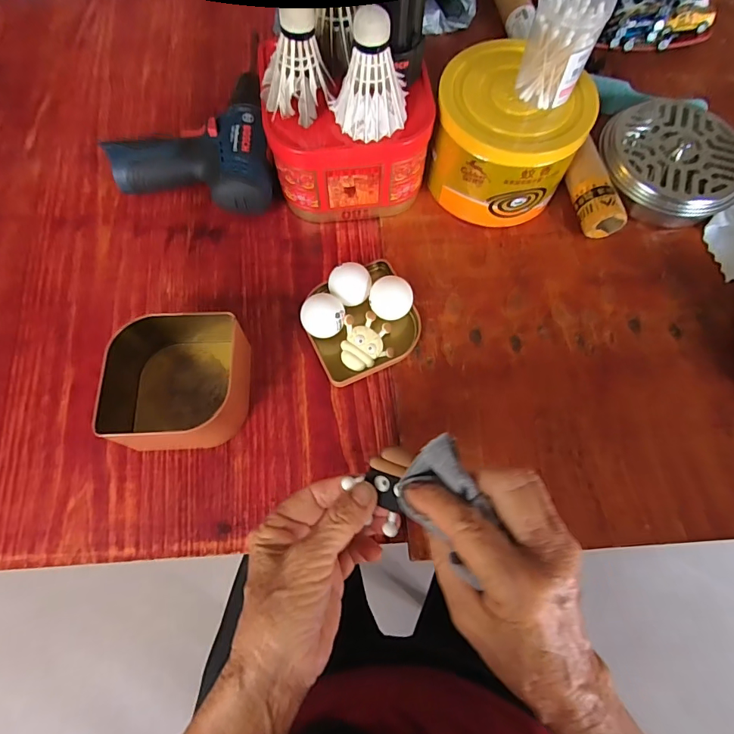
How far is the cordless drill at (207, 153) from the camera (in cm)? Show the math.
Opposite edges: (254, 35), (253, 214)
Actual size ≈ 18.1 cm
Apparent size = sqrt((254 - 253)^2 + (214 - 35)^2) = 179 px
Focal length ≈ 450 px
Depth = focal length * actual size / apparent size = 450 * 18.1 / 179 = 45.5 cm
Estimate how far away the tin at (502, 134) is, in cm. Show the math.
Opposite edges: (512, 40), (512, 226)
Actual size ≈ 18.0 cm
Apparent size = 226 - 40 = 186 px
Depth = focal length * actual size / apparent size = 450 * 18.0 / 186 = 43.5 cm
